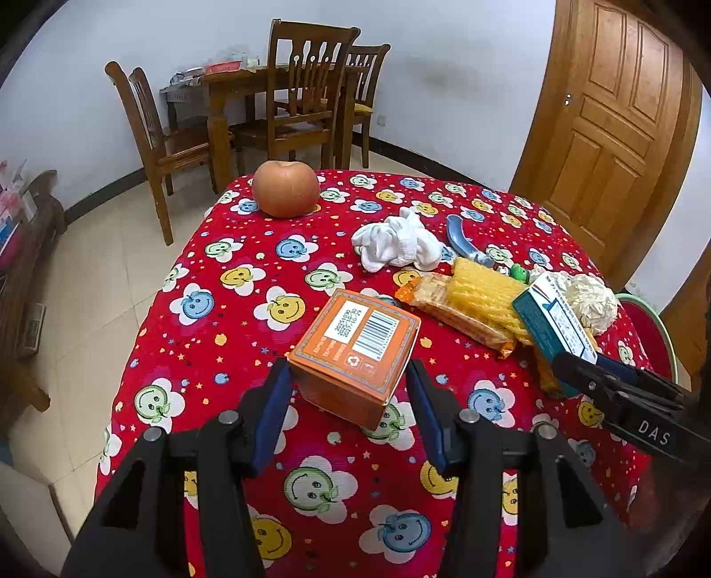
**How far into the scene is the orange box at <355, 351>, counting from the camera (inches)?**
The camera is 4.2 inches from the orange box at <355, 351>.

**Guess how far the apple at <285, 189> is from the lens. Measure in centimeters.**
26.2 centimeters, roughly.

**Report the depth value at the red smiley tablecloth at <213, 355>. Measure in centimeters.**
16.6 centimeters, roughly.

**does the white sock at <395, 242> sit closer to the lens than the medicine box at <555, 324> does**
no

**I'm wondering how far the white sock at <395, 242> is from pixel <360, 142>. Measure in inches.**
I get 88.2 inches.

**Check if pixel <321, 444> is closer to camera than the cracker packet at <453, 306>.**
yes

